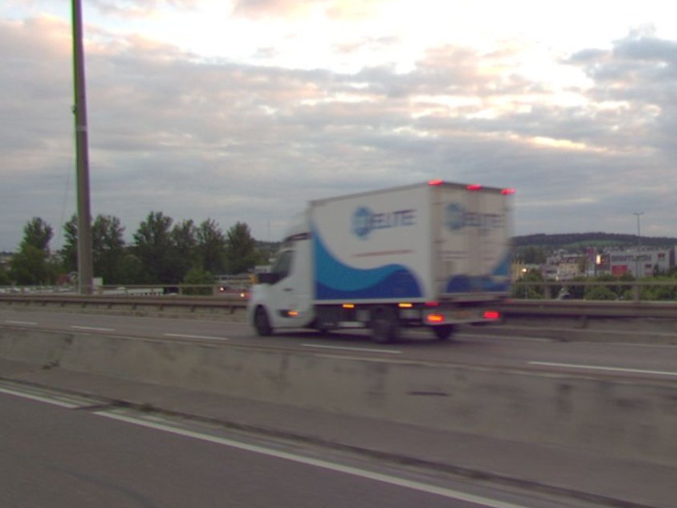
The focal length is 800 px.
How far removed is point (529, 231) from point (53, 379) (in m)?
8.12

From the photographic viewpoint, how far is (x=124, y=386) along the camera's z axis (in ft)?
37.1

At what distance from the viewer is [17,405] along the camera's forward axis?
1066cm

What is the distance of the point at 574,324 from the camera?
1695 centimetres

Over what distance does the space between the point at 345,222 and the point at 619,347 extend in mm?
6164

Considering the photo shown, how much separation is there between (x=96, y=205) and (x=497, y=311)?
139ft

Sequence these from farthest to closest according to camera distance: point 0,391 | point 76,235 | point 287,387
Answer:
point 76,235, point 0,391, point 287,387

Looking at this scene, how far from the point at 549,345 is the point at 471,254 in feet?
8.77

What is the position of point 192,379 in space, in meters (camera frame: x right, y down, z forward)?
(-1.79, 1.54, 10.56)

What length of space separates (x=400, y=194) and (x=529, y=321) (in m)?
3.46

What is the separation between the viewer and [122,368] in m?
12.1

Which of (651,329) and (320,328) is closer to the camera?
(651,329)

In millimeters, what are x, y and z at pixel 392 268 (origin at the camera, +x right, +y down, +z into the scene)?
(1084, 272, 15690)

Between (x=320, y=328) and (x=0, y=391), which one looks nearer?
(x=0, y=391)

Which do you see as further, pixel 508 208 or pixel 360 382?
pixel 508 208

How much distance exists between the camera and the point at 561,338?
16461 millimetres

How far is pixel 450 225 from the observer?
569 inches

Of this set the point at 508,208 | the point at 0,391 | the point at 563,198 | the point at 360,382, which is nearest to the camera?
the point at 360,382

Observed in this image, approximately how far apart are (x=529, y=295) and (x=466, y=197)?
2.09 m

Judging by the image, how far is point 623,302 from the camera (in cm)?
1578

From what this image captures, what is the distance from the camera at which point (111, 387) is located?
37.6 ft

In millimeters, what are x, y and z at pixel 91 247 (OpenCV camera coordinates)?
(-14837, -324, 52723)

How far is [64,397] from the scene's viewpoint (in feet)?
37.3
